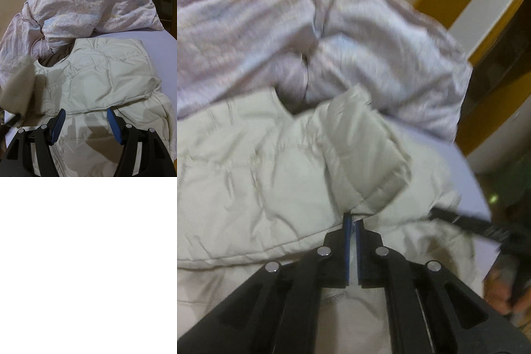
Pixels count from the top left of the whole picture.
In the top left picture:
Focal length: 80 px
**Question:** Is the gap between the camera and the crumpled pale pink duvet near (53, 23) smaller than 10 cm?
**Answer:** No.

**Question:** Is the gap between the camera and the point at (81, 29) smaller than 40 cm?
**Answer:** Yes.

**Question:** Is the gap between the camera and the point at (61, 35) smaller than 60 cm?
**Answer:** Yes.

